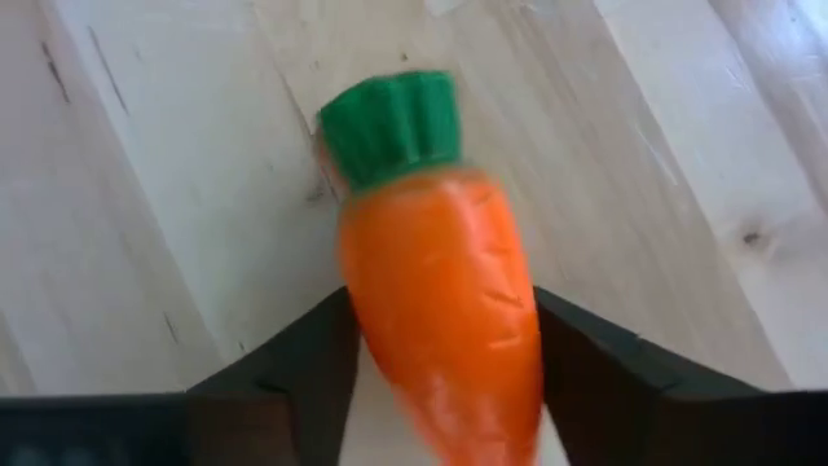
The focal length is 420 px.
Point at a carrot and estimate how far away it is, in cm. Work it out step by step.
Pixel: (435, 271)
Opposite edges: (353, 298), (522, 251)
Size in the image = √((522 − 353)² + (298 − 251)²) = 175 px
Actual size ≈ 3.7 cm
Depth = focal length × actual size ÷ size in the image = 420 × 3.7 ÷ 175 = 8.9 cm
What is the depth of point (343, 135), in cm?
9.5
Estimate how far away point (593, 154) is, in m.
0.12
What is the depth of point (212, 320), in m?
0.11
